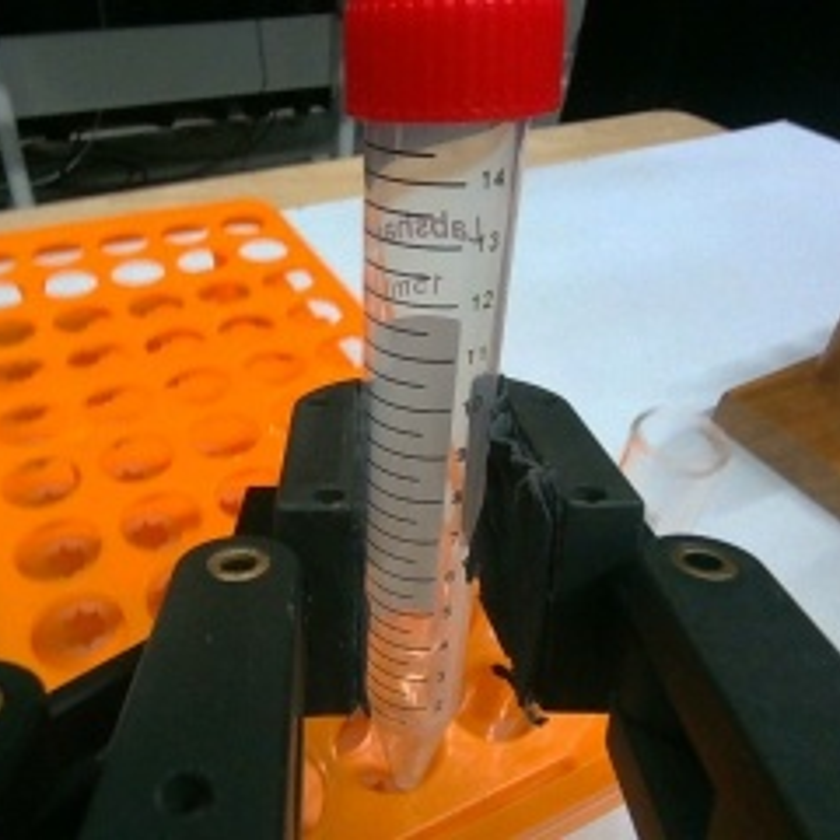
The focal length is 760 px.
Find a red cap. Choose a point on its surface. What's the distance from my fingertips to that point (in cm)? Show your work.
Where the fingertips would meet: pixel (418, 471), depth ~ 11.4 cm
Red cap: pixel (449, 61), depth ~ 5.9 cm
Ahead = object depth - fingertip depth = 5.9 - 11.4 = -5.5 cm
Right of the fingertips ~ -0.2 cm
Down from the fingertips ~ -3.5 cm
Total distance = sqrt(ahead**2 + right**2 + down**2) = sqrt((-5.5)**2 + (-0.2)**2 + (-3.5)**2) = 6.5 cm
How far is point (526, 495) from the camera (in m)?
0.08
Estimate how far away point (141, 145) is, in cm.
203.9
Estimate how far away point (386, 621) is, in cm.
9.3
